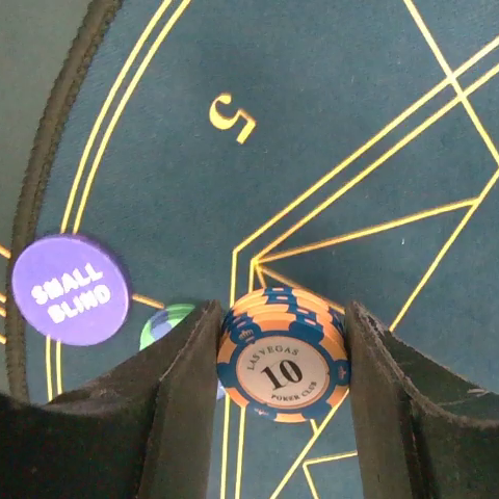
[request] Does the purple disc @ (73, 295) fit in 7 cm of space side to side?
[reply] yes
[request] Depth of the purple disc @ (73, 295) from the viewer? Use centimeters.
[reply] It's roughly 18.0 cm from the lens.
